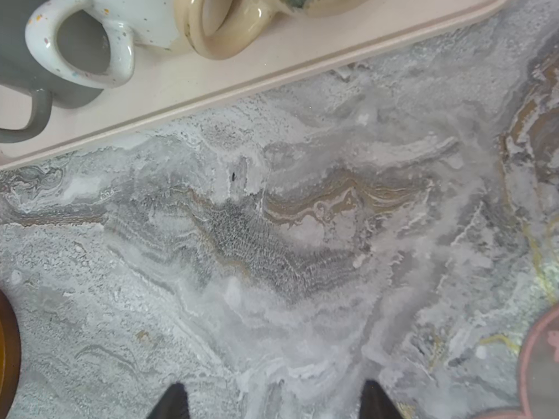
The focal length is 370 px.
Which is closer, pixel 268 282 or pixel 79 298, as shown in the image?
pixel 268 282

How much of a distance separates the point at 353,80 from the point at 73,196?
203 mm

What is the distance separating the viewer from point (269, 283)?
0.673ft

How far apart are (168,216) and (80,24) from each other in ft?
0.360

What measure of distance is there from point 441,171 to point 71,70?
181mm

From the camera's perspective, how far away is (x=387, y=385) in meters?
0.181

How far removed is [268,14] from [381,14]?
0.202 ft

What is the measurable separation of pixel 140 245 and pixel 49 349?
96 millimetres

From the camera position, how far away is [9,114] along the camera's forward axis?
288 millimetres

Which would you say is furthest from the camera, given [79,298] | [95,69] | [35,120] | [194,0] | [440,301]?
[79,298]

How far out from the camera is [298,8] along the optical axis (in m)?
0.170

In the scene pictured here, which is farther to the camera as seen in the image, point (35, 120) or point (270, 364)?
point (35, 120)

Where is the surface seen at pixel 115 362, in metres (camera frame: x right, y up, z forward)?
(-0.102, -0.089, 0.233)

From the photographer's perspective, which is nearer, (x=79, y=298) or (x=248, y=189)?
(x=248, y=189)

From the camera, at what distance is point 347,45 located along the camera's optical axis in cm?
20.0

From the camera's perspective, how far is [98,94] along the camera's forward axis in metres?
0.257

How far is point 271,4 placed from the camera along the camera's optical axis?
17.5 centimetres

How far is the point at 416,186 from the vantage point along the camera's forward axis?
18.5cm

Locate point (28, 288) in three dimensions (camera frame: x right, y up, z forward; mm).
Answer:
(-180, -53, 265)

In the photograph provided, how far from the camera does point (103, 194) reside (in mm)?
251

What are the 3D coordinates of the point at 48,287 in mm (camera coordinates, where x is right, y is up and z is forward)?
(-161, -51, 259)

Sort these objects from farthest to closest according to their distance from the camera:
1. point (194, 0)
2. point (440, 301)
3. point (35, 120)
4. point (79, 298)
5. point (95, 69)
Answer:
point (79, 298)
point (35, 120)
point (95, 69)
point (440, 301)
point (194, 0)
